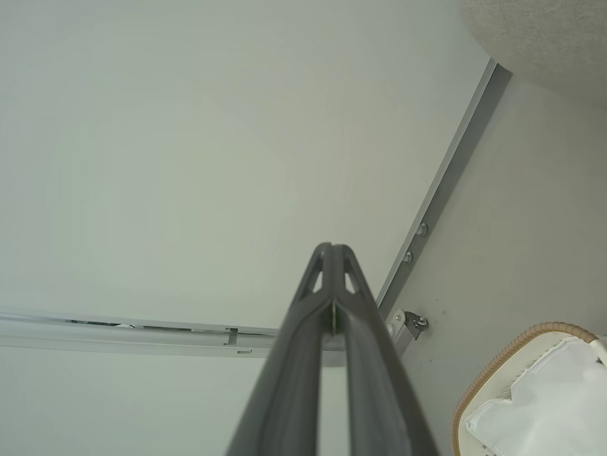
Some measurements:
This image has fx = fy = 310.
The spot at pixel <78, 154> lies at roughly 613 millimeters from the camera.
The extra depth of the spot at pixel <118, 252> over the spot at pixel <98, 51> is 216 millimeters.
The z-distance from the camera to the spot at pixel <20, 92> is 543 millimeters.
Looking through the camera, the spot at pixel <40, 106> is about 560 millimeters away.
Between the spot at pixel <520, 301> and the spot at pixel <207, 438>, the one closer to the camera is the spot at pixel <520, 301>.
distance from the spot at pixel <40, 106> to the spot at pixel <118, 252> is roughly 332 millimeters
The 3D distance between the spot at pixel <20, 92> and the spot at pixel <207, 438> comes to 748 millimeters.
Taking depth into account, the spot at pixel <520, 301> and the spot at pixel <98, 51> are 853 millimeters apart.
